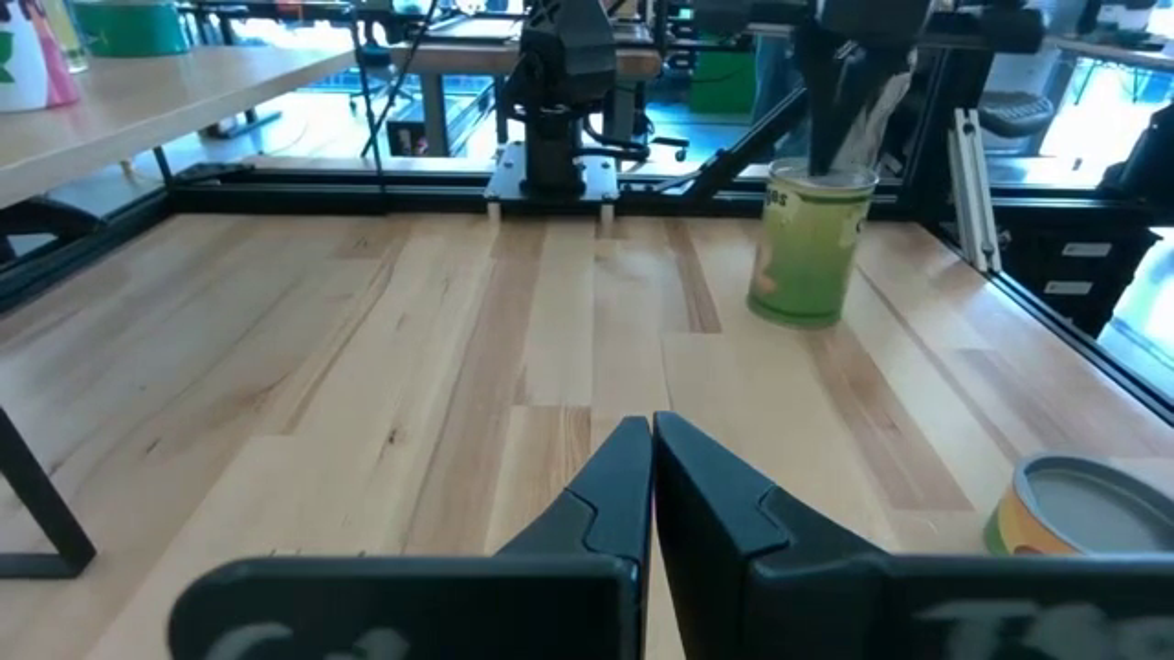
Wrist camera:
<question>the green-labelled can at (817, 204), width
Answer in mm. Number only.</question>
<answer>59</answer>
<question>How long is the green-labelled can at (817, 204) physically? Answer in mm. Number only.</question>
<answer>98</answer>
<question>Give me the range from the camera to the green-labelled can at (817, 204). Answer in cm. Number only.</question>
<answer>36.0</answer>
